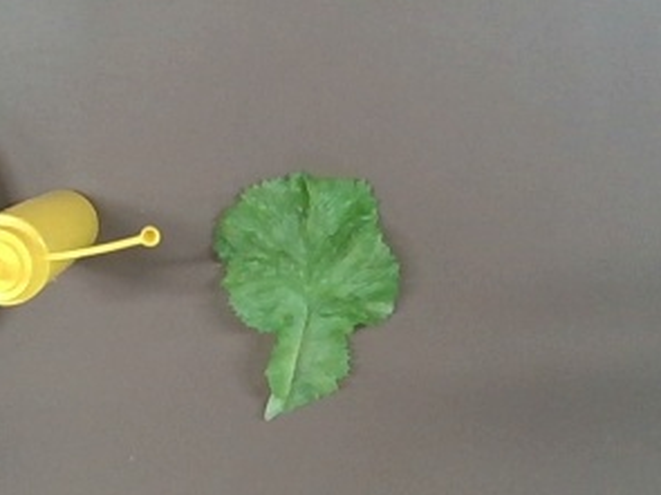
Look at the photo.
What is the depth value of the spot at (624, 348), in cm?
61.4cm.
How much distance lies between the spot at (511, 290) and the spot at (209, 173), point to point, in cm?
21.9cm.
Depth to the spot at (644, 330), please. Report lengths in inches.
24.1in.
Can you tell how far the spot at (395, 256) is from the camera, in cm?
59.1cm.
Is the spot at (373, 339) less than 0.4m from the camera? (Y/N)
N.
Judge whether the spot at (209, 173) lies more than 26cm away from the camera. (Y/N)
Y.
